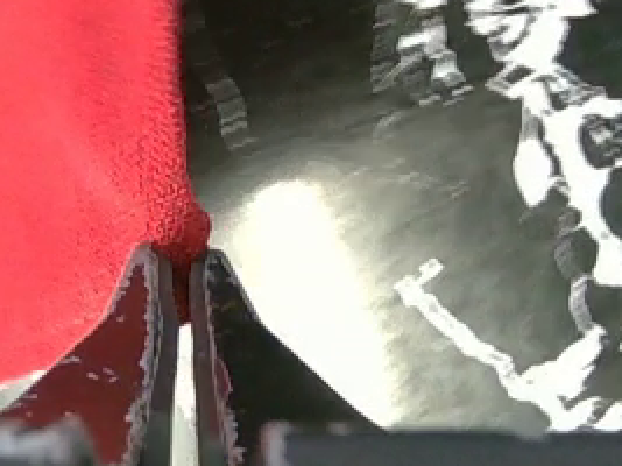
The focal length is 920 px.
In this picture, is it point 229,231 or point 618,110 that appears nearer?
point 618,110

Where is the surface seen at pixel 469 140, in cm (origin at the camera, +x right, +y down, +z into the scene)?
(4.0, -2.4, 24.1)

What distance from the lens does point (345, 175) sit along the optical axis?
254 mm

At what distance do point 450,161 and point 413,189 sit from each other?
13mm

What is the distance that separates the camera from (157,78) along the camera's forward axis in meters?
0.254

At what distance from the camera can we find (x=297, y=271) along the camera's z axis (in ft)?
0.877

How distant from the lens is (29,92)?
0.268 meters

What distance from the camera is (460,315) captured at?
256mm

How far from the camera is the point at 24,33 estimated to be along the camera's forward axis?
0.858 feet

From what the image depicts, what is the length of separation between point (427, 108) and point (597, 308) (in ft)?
0.218

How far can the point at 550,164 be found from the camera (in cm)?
23.7

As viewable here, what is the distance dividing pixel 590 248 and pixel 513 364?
0.038 m

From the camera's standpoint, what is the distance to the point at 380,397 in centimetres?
27.1

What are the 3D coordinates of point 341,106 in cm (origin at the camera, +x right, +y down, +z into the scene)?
(0.8, -3.5, 24.9)

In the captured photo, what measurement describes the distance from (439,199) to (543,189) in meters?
0.026

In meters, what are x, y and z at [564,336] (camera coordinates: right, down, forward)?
(0.065, 0.026, 0.249)

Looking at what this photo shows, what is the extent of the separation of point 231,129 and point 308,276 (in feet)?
0.156

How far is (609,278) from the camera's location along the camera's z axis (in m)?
0.242

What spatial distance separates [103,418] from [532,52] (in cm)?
17.7

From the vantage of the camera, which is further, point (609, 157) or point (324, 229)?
point (324, 229)
